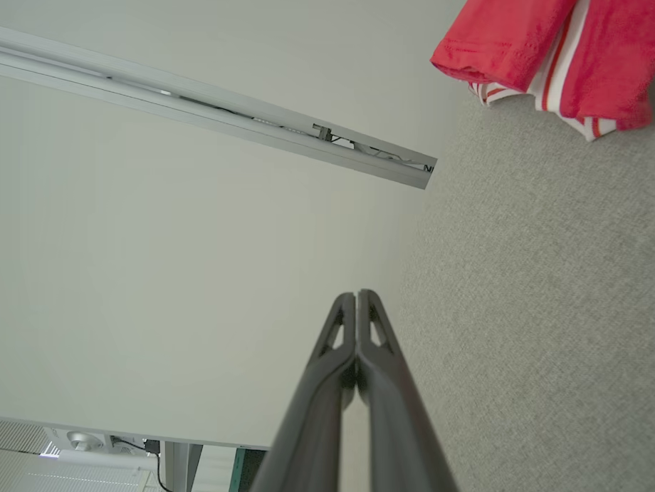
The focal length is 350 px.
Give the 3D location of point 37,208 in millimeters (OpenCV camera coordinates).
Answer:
(-596, -76, 756)

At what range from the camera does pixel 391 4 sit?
1.895 ft

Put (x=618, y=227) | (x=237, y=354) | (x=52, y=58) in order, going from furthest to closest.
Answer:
(x=237, y=354), (x=52, y=58), (x=618, y=227)

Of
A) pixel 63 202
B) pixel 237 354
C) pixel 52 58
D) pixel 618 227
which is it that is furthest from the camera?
pixel 237 354

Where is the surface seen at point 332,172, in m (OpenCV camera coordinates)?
(0.010, -0.143, 0.706)

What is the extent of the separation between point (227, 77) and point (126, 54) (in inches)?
6.56

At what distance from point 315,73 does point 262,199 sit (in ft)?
0.83

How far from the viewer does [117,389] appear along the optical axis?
998 millimetres

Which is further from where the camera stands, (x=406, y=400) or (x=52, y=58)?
(x=52, y=58)

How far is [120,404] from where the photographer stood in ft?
3.38

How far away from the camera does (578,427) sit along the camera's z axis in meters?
0.14

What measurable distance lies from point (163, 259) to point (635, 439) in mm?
841

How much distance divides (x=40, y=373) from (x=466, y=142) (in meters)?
1.21

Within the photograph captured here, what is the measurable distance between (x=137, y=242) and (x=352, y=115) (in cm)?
52.7

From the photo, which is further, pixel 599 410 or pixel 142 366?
pixel 142 366

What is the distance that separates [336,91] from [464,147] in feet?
1.17

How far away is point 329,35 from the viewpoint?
602 mm

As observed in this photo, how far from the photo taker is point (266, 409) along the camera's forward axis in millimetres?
1029

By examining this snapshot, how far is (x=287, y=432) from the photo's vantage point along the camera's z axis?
0.199 feet

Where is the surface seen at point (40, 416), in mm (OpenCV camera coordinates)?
(-861, 508, 1051)

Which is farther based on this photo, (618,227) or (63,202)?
(63,202)

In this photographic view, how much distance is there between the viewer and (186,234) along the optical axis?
0.78 metres

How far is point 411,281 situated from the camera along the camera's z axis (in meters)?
0.39
